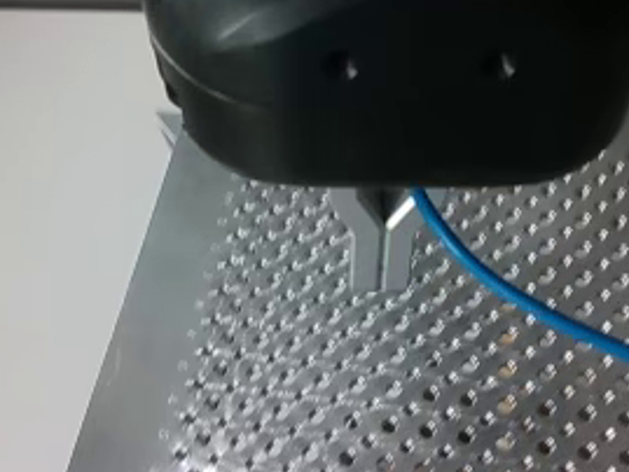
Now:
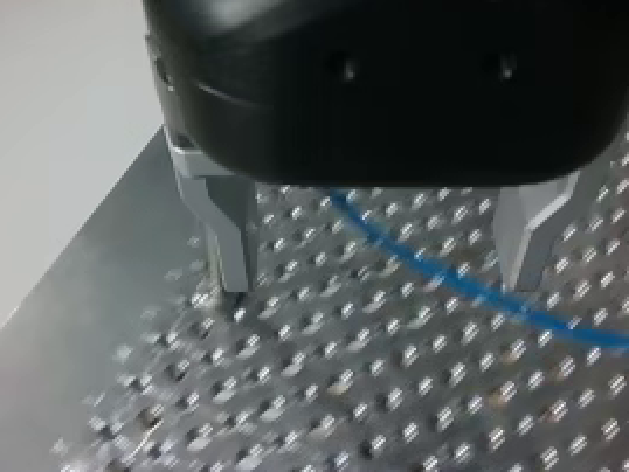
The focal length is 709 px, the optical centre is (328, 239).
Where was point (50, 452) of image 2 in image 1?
out of view
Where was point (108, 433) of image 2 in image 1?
out of view
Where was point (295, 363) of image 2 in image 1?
out of view
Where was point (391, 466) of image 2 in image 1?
out of view
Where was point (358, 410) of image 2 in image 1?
out of view
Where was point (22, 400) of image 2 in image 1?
out of view
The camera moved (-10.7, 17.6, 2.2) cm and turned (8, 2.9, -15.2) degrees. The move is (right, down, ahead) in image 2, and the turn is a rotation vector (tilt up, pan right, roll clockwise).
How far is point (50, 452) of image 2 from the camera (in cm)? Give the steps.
Match in image 1: out of view, so can't triangulate
Depth ≈ 25.3 cm
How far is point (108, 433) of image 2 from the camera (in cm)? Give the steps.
Match in image 1: out of view, so can't triangulate
Depth ≈ 25.9 cm
